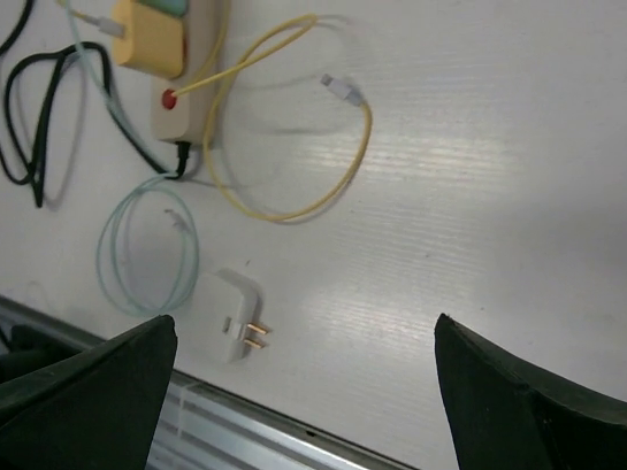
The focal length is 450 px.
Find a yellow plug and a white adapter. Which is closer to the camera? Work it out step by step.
Yellow plug: pixel (150, 46), depth ≈ 31.8 cm
White adapter: pixel (223, 330), depth ≈ 35.5 cm
Comparison: 31.8 < 35.5
Closer to the camera: yellow plug
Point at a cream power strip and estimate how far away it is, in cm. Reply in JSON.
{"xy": [177, 117], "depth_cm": 35.2}
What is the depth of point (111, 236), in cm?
45.5
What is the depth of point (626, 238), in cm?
22.2
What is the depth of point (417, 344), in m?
0.28
